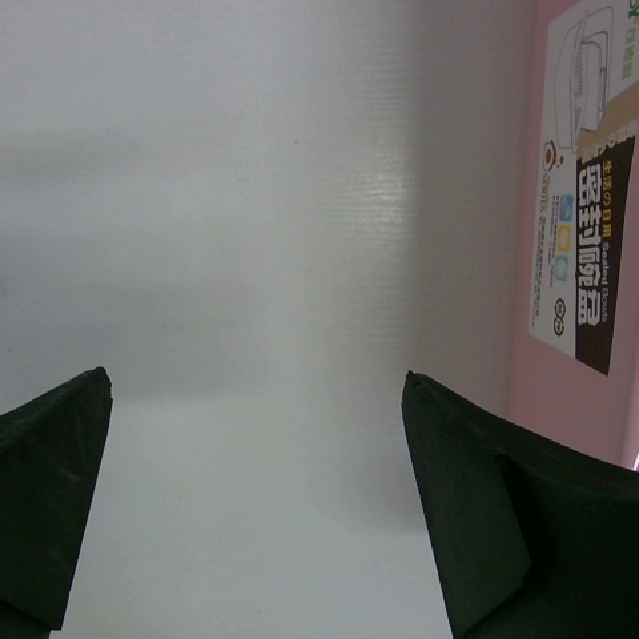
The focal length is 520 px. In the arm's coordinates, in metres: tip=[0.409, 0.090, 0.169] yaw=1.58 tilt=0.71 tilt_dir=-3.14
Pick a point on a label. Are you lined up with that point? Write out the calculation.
Label: pixel (598, 40)
Going straight down, the gripper lands at: (267, 309)
Error right in the image ≈ 0.134 m
Error up in the image ≈ 0.119 m
Image right, in the arm's axes = (cos(yaw), sin(yaw)) = (cos(1.58), sin(1.58)) = (-0.009, 1.000)
Image up, in the arm's axes = (-sin(yaw), cos(yaw)) = (-1.000, -0.009)
Move = error right × image right + error up × image up = 0.134 × (-0.009, 1.000) + 0.119 × (-1.000, -0.009) = (-0.120, 0.133) m
Goal = tip + move = (0.409, 0.090) + (-0.120, 0.133) = (0.289, 0.223) m
Distance to move = √((-0.120)² + 0.133²) = 0.179 m
Lined up (within 0.02 m)? 0.179 ≥ 0.02, so no
